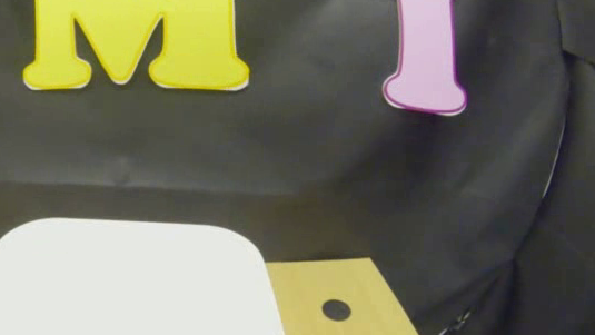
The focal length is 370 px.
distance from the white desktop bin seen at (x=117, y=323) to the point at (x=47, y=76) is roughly 44.9 centimeters
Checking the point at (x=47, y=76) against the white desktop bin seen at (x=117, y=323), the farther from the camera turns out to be the point at (x=47, y=76).
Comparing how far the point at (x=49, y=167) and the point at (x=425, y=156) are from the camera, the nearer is the point at (x=49, y=167).
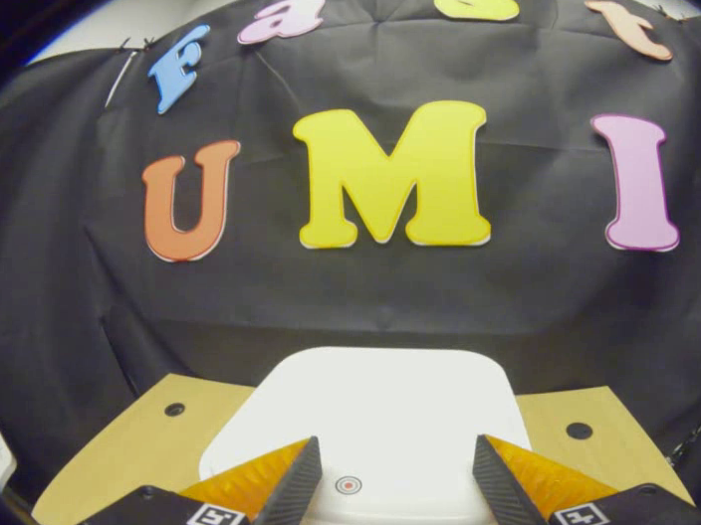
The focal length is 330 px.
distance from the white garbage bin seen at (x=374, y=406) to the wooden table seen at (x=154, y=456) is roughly 54.2 centimeters
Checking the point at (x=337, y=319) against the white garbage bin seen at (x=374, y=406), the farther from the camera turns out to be the point at (x=337, y=319).
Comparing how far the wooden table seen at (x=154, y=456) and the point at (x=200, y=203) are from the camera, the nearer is the wooden table seen at (x=154, y=456).
